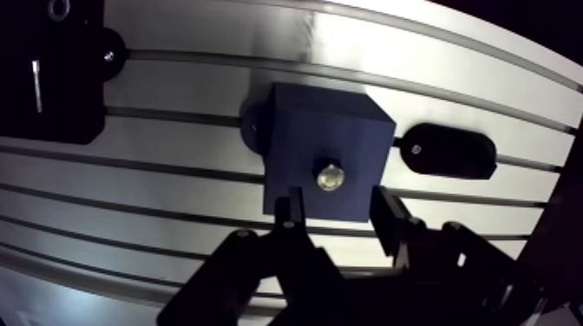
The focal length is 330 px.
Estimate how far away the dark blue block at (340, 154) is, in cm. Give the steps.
Actual span ≈ 7.4 cm
Edges: (269, 148), (386, 159)
Span in the image = √((386 - 269)² + (159 - 148)²) = 118 px
Distance = focal length · actual span / span in the image = 330 · 7.4 / 118 = 20.7 cm
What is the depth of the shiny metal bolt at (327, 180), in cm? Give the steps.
Actual span ≈ 1.7 cm
Edges: (320, 188), (340, 168)
Span in the image = √((340 - 320)² + (188 - 168)²) = 28 px
Distance = focal length · actual span / span in the image = 330 · 1.7 / 28 = 20.0 cm
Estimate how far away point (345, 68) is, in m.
0.25
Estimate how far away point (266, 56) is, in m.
0.24
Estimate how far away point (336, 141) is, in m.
0.20
